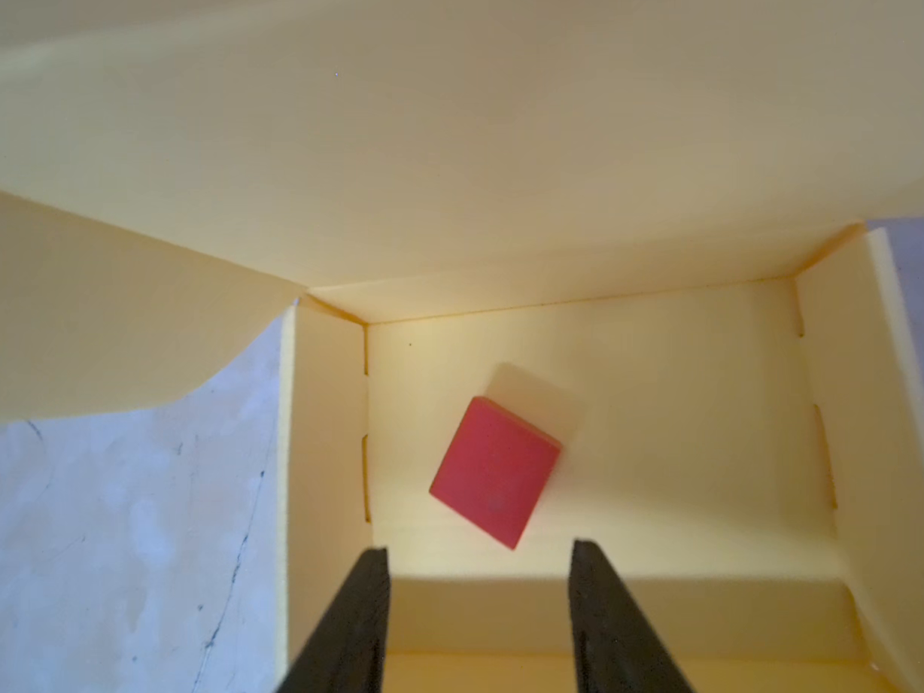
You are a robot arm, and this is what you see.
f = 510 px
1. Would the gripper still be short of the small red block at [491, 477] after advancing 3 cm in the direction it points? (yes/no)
yes
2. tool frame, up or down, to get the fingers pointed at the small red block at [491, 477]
down
